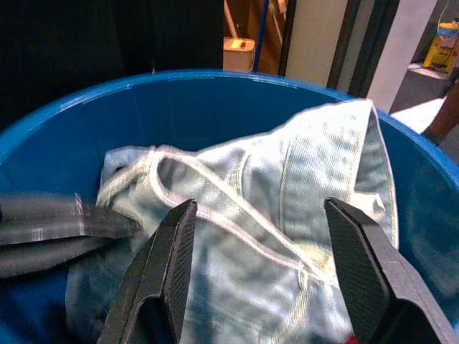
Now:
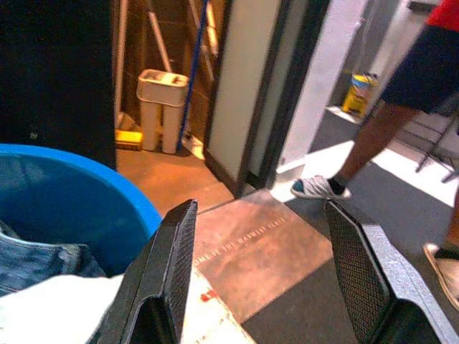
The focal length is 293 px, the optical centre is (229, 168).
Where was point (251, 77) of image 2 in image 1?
[328, 28]
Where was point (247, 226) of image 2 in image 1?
hidden
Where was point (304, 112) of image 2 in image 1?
[388, 63]
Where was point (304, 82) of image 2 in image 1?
[391, 27]
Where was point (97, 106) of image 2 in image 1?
[205, 40]
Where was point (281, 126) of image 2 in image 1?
[362, 80]
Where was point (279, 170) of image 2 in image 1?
hidden
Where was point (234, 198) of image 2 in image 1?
hidden
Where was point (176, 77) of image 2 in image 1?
[243, 41]
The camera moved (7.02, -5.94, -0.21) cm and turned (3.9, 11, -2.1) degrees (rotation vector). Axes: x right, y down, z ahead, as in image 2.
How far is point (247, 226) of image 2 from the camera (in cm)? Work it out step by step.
In image 1: hidden, so can't triangulate
Estimated depth ≈ 102.4 cm
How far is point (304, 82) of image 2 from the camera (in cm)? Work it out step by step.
In image 1: (391, 27)
Lens distortion: small
Corrected for the turn = (391, 27) rotated by (-3.9, -11, 2.1) degrees = (325, 65)
Shift in x = 325 − 304 = 21 px
Pixels from centre = 325 − 229 = 96 px
Depth = (focal length × move right − pixels from centre × move ahead) ÷ shift = (293 × 7.02 − 96 × (-0.21)) ÷ 21 = (2056.86 − (-20.16)) ÷ 21 = 2077.02 ÷ 21 = 98.9 cm
